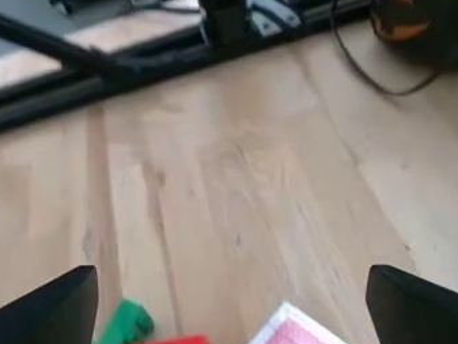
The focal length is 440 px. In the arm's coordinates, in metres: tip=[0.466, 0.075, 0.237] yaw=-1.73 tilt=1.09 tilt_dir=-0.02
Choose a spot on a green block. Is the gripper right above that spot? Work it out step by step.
Green block: pixel (122, 331)
Spot straight below the gripper: below the image
Offset right in the image: about -0.113 m
Offset up in the image: about 0.086 m
Image right, in the arm's axes = (cos(yaw), sin(yaw)) = (cos(-1.73), sin(-1.73)) = (-0.159, -0.987)
Image up, in the arm's axes = (-sin(yaw), cos(yaw)) = (0.987, -0.159)
Move = offset right * image right + offset up * image up = -0.113 * (-0.159, -0.987) + 0.086 * (0.987, -0.159) = (0.103, 0.098) m
Goal = tip + move = (0.466, 0.075) + (0.103, 0.098) = (0.569, 0.173) m
Length of the move = sqrt(0.103^2 + 0.098^2) = 0.142 m
Lined up (within 0.02 m)? 0.142 >= 0.02, so no
